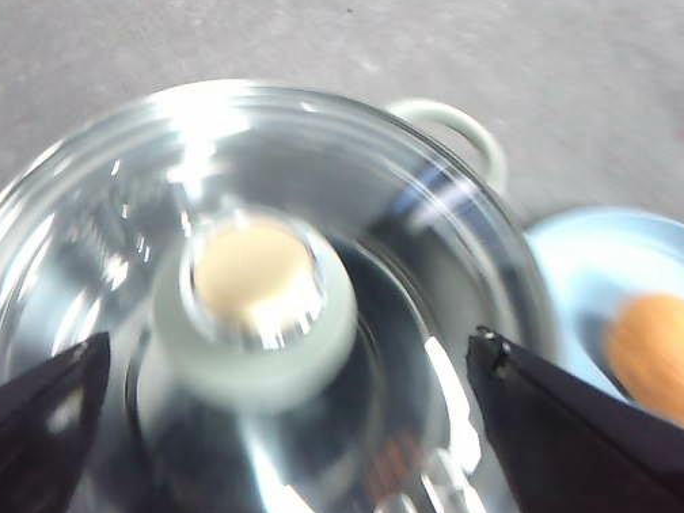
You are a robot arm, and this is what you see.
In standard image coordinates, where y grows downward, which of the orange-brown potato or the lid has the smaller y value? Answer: the lid
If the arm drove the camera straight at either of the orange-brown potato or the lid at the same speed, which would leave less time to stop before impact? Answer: the lid
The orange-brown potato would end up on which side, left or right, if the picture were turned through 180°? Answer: left
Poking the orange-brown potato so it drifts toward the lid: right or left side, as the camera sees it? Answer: right
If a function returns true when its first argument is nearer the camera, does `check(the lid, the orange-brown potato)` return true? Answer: yes
